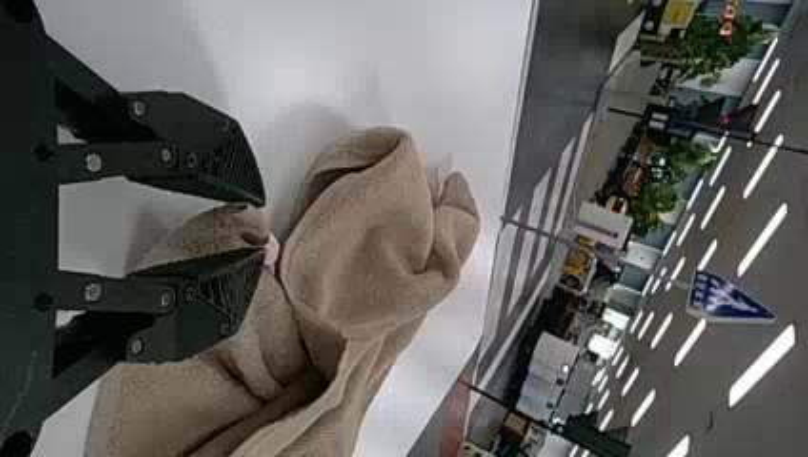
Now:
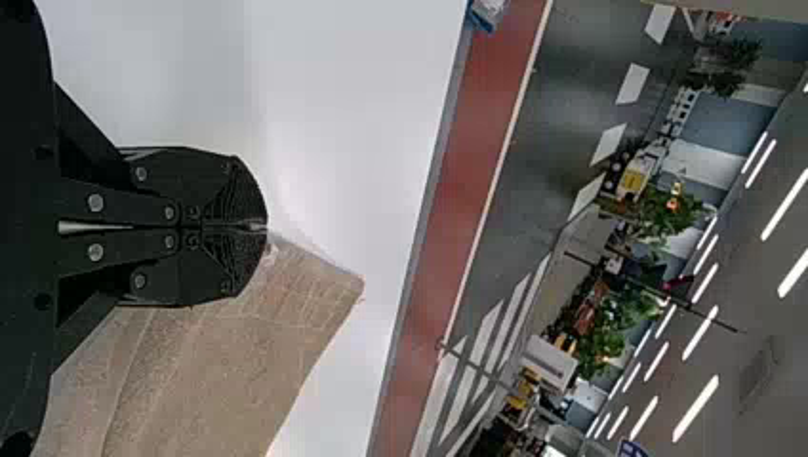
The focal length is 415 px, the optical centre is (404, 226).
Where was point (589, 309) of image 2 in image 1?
[637, 169]
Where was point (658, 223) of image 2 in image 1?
[710, 57]
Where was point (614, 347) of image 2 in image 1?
[667, 201]
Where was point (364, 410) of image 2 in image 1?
[494, 202]
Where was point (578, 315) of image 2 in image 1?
[625, 177]
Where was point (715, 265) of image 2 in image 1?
[778, 92]
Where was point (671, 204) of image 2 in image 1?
[725, 31]
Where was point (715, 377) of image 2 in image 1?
[784, 205]
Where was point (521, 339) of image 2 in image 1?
[571, 208]
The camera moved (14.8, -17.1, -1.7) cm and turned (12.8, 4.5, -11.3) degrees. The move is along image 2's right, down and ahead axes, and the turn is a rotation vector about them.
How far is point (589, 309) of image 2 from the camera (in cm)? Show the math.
Match in image 1: (637, 169)
Lens distortion: small
Without the rotation = (637, 169) rotated by (-12.8, -4.5, 11.3) degrees = (595, 304)
Parallax in x = 595 − 589 = 6 px, too small to triangulate
Depth ≈ 1157.8 cm
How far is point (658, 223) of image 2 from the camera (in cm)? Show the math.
Match in image 1: (710, 57)
Lens distortion: small
Without the rotation = (710, 57) rotated by (-12.8, -4.5, 11.3) degrees = (666, 216)
Parallax in x = 666 − 658 = 8 px, too small to triangulate
Depth ≈ 788.3 cm
